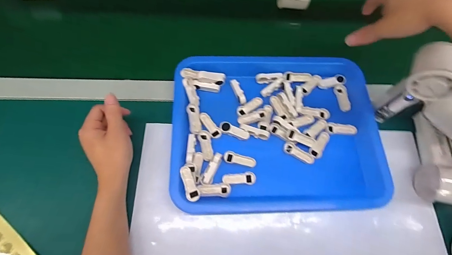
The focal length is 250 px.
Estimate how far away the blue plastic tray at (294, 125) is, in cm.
41.5
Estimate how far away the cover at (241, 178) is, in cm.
38.7
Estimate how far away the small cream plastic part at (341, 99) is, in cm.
45.0
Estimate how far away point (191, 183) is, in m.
0.358
